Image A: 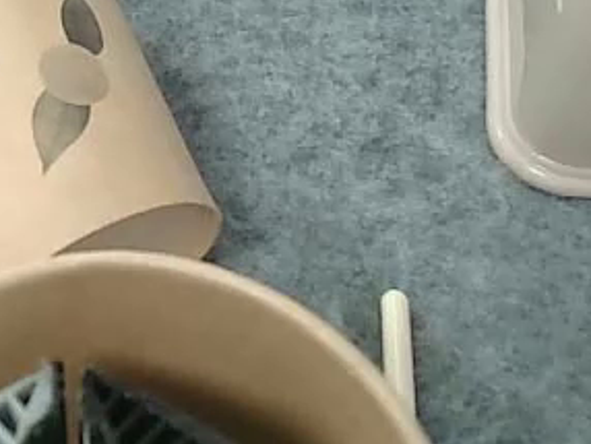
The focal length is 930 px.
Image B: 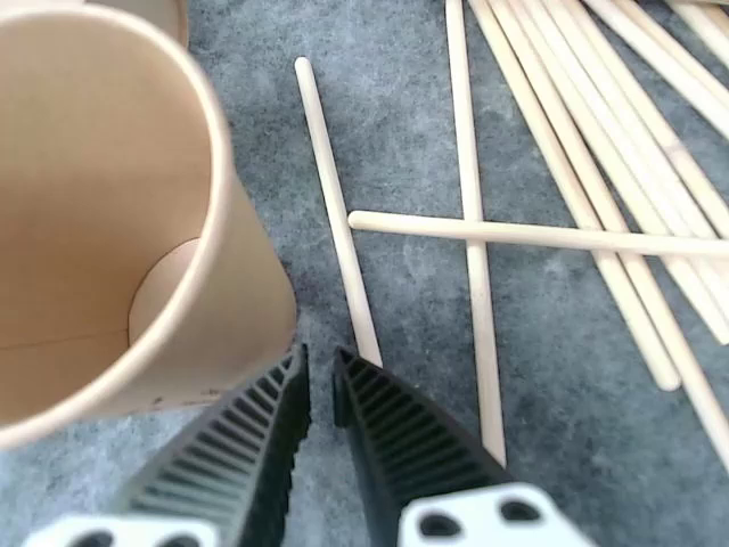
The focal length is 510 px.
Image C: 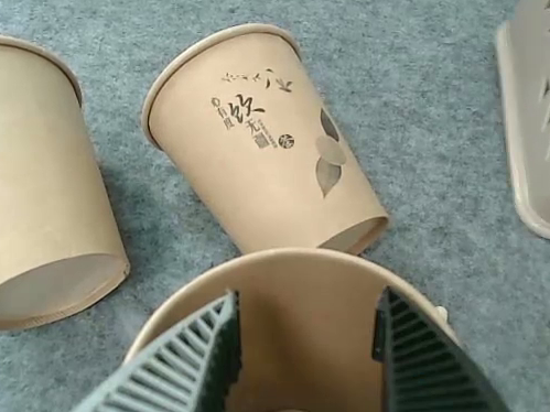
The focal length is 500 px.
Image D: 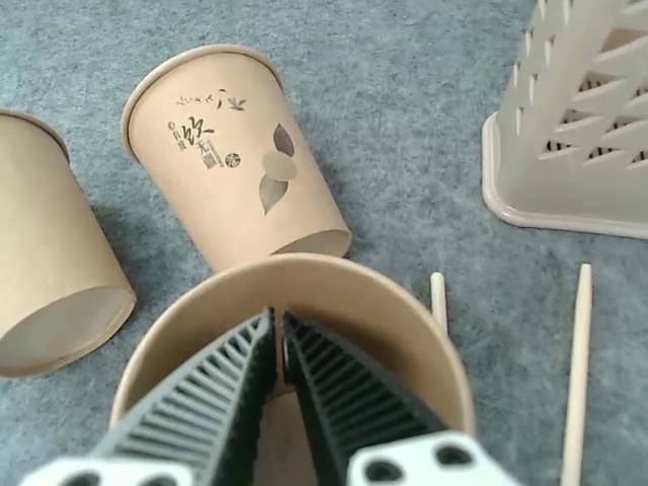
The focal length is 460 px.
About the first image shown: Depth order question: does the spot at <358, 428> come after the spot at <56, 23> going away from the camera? nope
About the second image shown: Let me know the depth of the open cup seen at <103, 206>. about 139 mm
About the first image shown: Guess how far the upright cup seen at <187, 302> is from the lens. about 113 mm
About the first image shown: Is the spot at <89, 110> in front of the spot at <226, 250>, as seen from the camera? yep
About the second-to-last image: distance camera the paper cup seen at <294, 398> about 167 mm
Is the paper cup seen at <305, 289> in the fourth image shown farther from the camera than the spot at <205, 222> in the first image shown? nope
